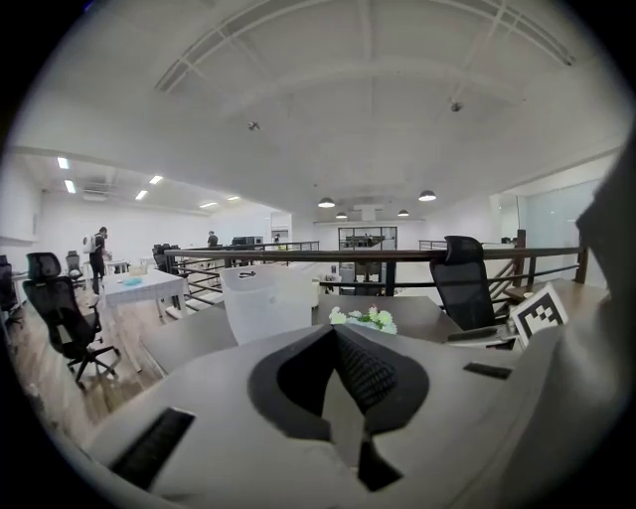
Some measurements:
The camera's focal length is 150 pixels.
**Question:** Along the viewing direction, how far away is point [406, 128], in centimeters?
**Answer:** ~250.2 centimeters

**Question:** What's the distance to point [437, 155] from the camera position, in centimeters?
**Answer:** ~309.3 centimeters

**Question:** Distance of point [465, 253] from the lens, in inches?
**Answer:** ~26.1 inches

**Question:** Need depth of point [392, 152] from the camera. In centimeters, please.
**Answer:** ~334.6 centimeters

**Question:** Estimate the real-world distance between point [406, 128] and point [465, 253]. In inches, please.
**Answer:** ~131.6 inches

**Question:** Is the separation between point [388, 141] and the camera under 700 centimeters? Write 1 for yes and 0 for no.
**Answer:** 1

